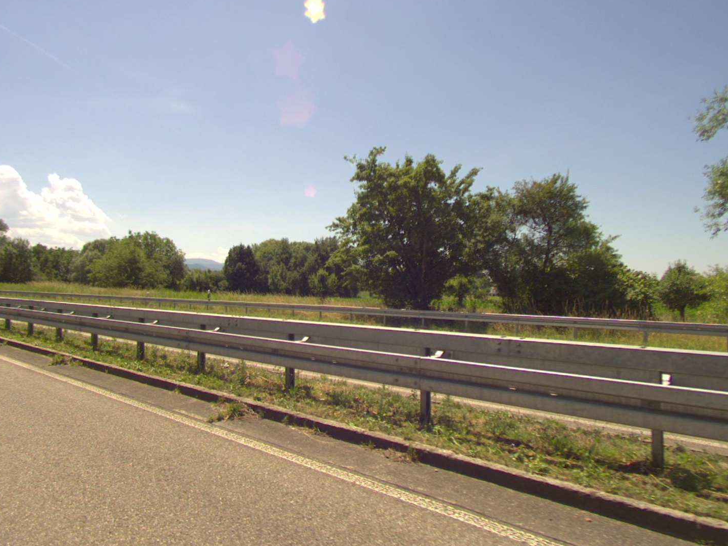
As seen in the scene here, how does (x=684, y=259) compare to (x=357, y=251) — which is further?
(x=684, y=259)

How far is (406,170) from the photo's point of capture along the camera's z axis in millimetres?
23901

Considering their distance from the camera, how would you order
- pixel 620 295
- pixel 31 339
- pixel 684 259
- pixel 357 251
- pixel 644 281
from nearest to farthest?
pixel 31 339 → pixel 620 295 → pixel 644 281 → pixel 357 251 → pixel 684 259

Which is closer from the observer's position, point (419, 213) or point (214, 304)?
point (419, 213)

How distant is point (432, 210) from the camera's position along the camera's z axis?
23814 millimetres

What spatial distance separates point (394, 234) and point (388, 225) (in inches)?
67.8

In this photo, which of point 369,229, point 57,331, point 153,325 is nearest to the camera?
point 153,325

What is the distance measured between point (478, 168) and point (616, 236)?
667 centimetres

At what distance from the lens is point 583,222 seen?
20833mm

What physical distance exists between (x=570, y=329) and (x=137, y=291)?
37787 mm

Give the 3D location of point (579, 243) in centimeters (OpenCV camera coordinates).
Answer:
(842, -111, 2077)

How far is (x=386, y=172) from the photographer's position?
2331 cm

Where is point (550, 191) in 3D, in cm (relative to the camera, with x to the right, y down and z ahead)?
(768, -328, 2184)

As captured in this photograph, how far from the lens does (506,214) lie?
878 inches

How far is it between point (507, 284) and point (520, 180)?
14.6 ft

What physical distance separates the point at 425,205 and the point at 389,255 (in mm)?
2845

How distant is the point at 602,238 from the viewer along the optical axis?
2223cm

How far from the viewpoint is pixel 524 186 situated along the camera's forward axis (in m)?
22.2

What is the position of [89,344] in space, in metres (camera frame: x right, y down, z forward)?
(-6.05, 1.54, 10.76)

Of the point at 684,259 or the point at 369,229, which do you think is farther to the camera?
the point at 684,259

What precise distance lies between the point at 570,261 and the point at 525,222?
255 cm

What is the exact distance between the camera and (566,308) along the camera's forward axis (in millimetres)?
21541

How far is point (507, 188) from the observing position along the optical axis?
22647 mm
